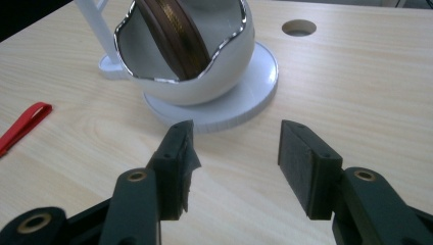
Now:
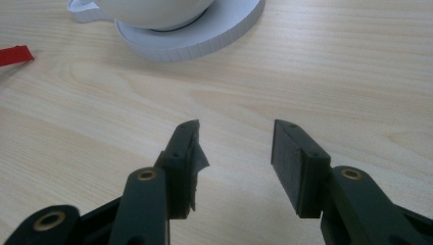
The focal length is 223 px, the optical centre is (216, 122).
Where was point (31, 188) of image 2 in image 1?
out of view
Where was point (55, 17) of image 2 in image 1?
[85, 70]
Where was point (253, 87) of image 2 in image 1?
[264, 170]
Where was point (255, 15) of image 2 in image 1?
[269, 99]
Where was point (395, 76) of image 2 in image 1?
[392, 177]
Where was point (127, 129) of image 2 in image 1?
hidden
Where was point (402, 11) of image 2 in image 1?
[397, 113]
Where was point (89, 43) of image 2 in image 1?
[114, 101]
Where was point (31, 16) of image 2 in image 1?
[62, 66]
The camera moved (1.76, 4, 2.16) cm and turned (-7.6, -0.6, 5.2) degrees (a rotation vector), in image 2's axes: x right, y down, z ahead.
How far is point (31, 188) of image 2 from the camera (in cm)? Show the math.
Same point in image 1: out of view, so can't triangulate
Depth ≈ 17.5 cm
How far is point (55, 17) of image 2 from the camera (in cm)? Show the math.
Same point in image 1: (85, 70)
Lens distortion: small
With the camera's turn undone = (85, 70) rotated by (7.6, 0.6, -5.2) degrees = (78, 51)
Parallax in y = 51 - 17 = 34 px
Pixels from centre = 51 - 122 = -71 px
Depth = (focal length · move down - pixels from centre · move ahead) / parallax = (223 · 4 - (-71) · 2.16) / 34 = (892 - (-153.36)) / 34 = 1045.36 / 34 = 30.7 cm
